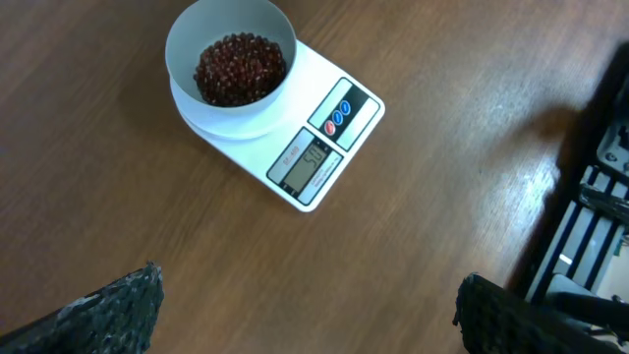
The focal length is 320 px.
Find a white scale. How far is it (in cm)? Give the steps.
Pixel: (296, 148)
Endpoints: (232, 159), (313, 50)
Apparent span = √((313 − 232)² + (159 − 50)²) = 136 px
Real span ≈ 15.3 cm
Depth = focal length × real span / apparent span = 320 × 15.3 / 136 = 36.0 cm
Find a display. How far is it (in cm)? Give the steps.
Pixel: (313, 157)
Endpoints: (291, 186), (320, 149)
Apparent span = √((320 − 291)² + (186 − 149)²) = 47 px
Real span ≈ 5.1 cm
Depth = focal length × real span / apparent span = 320 × 5.1 / 47 = 34.7 cm
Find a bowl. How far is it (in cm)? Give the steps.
Pixel: (214, 19)
Endpoints: (166, 57), (294, 57)
Apparent span = 294 − 166 = 128 px
Real span ≈ 11.9 cm
Depth = focal length × real span / apparent span = 320 × 11.9 / 128 = 29.8 cm
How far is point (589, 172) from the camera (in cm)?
34.5
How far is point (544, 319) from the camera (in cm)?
6.7
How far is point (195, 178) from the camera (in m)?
0.354
